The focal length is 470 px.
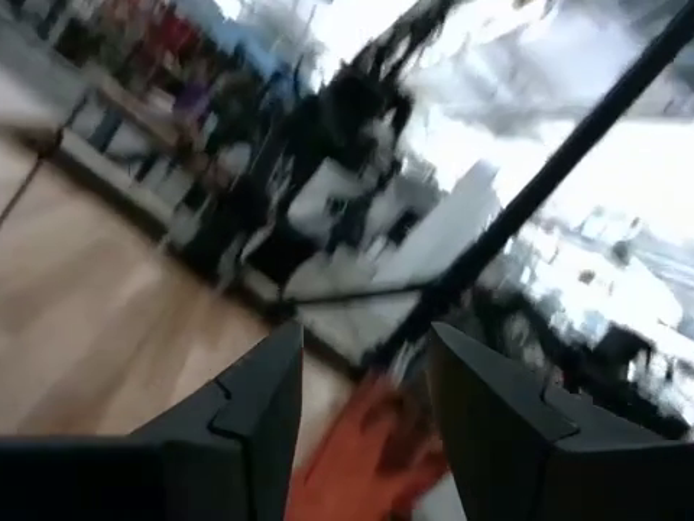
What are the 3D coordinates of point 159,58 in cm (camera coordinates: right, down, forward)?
(-137.4, -147.8, 337.7)

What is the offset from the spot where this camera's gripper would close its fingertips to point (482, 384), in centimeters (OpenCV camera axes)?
(1.6, 0.1, -3.1)

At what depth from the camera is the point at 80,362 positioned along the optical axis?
0.38 metres

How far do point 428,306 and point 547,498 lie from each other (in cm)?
77.7

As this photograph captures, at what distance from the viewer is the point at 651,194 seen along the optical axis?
3.36 metres

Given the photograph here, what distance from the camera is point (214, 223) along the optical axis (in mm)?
761

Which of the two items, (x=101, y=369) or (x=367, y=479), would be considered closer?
(x=367, y=479)

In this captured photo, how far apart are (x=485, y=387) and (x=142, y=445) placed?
57mm

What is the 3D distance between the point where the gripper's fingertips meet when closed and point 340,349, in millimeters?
754

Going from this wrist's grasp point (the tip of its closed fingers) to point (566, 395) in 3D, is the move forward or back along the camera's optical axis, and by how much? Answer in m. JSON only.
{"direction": "back", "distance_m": 0.037}

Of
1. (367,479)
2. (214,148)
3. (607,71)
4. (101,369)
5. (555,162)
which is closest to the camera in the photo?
(367,479)

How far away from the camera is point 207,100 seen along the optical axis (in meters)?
2.15

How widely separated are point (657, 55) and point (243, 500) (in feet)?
3.04

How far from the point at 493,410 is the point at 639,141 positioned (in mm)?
3856

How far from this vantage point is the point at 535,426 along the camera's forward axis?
6.4 cm

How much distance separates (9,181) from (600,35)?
3623 millimetres

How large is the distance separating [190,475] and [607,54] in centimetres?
386.9

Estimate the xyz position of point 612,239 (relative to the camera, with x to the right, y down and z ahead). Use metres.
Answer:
(1.961, -0.154, 3.520)

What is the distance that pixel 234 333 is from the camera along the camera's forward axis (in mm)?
654

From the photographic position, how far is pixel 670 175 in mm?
3296

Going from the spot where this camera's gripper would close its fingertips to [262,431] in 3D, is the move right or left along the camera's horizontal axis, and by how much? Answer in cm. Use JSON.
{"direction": "left", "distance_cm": 1.8}

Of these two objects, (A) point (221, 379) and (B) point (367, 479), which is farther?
(B) point (367, 479)

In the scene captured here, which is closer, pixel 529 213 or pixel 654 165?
pixel 529 213

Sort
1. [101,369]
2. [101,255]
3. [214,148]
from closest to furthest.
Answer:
1. [101,369]
2. [101,255]
3. [214,148]

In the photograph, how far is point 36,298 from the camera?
0.41 metres

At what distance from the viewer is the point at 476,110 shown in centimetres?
355.8

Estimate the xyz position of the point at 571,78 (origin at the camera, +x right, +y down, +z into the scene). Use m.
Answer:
(1.570, -1.269, 3.322)
